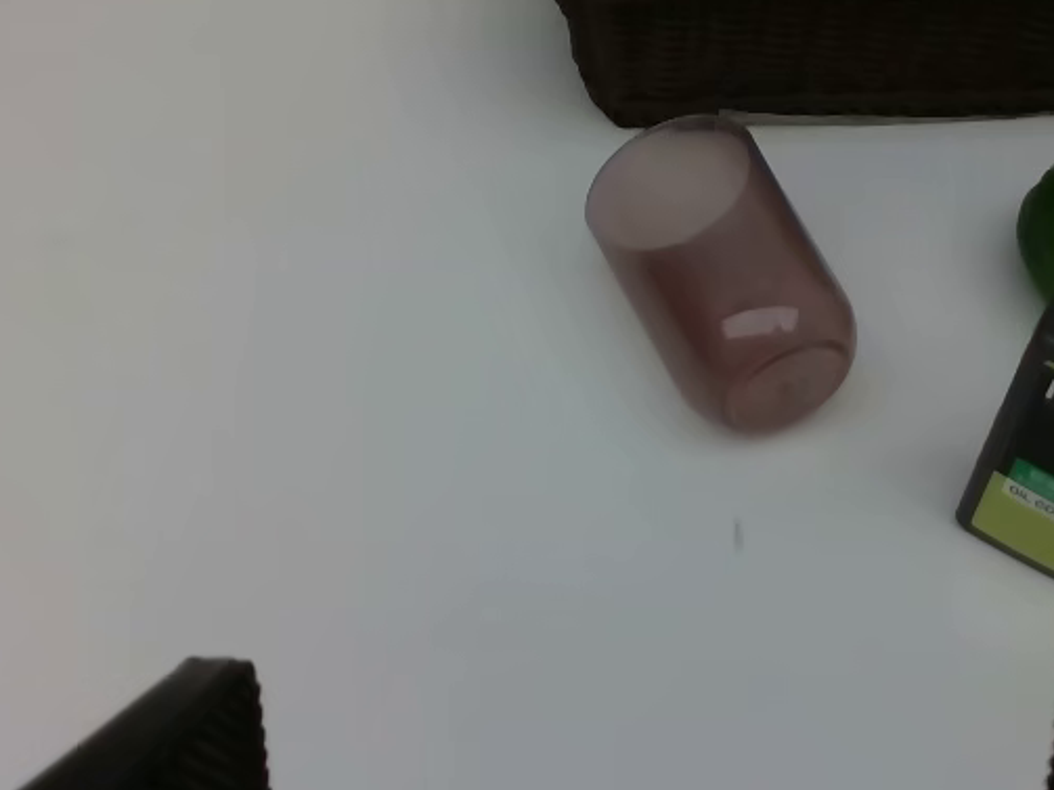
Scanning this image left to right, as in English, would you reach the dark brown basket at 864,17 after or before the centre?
after
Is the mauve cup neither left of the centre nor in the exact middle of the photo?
yes
